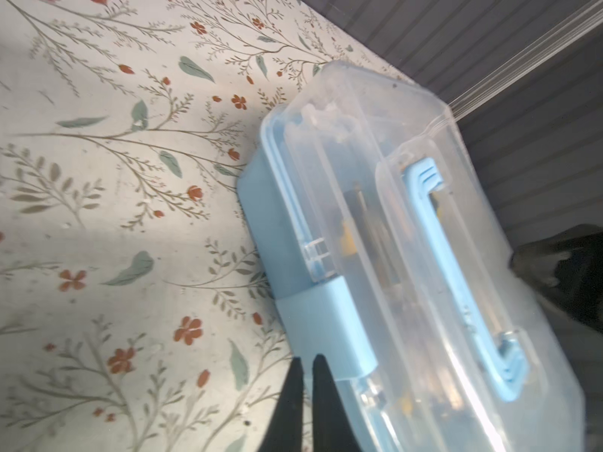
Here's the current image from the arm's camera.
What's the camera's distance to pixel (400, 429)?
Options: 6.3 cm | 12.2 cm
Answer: 12.2 cm
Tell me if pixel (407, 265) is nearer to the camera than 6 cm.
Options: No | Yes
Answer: No
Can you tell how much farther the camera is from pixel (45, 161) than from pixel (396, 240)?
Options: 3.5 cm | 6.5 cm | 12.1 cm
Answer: 3.5 cm
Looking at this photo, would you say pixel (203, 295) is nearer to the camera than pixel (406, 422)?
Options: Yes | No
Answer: No
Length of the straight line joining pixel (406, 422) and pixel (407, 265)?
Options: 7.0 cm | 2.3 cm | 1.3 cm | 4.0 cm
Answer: 7.0 cm
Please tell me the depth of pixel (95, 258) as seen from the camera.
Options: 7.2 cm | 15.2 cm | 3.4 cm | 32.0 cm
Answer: 15.2 cm
